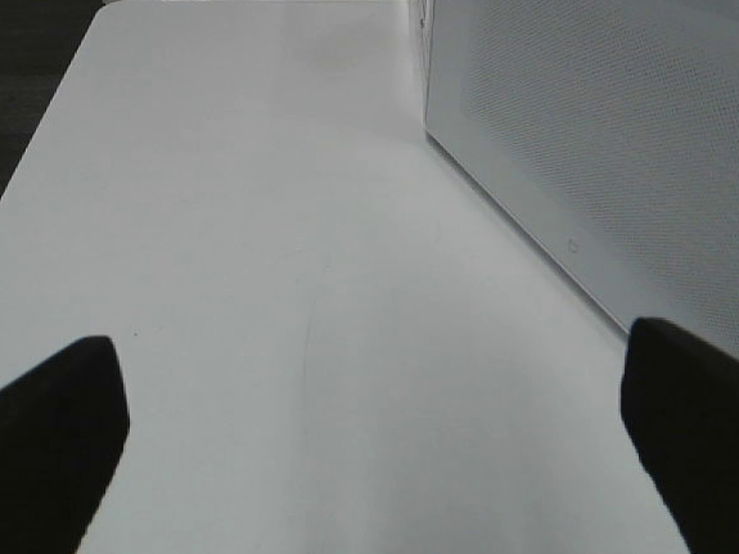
### At what distance from the camera does the bare counter at 261,221 appear? (Unit: metres)
Around 0.487 m.

### Out of the spot at 528,396 and the spot at 690,355, which is closer in?
The spot at 690,355 is in front.

### Please report the distance between the lens and the spot at 189,190. (Unit: metres)
Approximately 0.510 m.

### Which lies at a shorter distance from the camera: the spot at 341,187 or the spot at 139,64?
That would be the spot at 341,187.

### Of the spot at 388,144 and the spot at 32,116, which has the smaller depth?
The spot at 388,144 is the nearer one.

